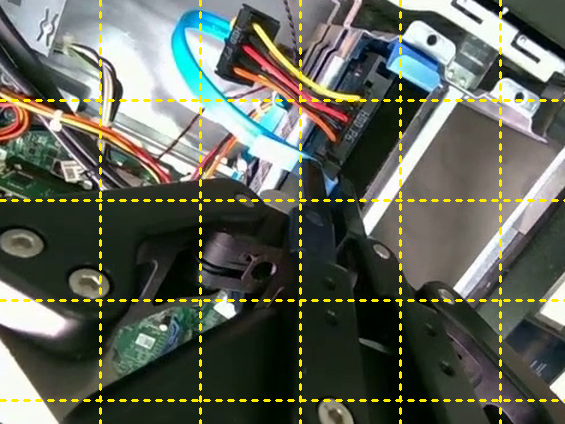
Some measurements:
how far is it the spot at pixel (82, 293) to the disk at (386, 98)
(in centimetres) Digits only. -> 12
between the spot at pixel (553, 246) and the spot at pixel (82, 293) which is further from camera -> spot at pixel (553, 246)
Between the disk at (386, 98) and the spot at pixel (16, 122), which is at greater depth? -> spot at pixel (16, 122)
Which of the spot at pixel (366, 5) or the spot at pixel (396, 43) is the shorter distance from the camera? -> spot at pixel (396, 43)
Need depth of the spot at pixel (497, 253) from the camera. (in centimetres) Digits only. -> 16
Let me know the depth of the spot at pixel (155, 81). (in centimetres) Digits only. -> 30
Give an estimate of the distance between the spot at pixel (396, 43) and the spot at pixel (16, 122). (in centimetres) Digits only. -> 21
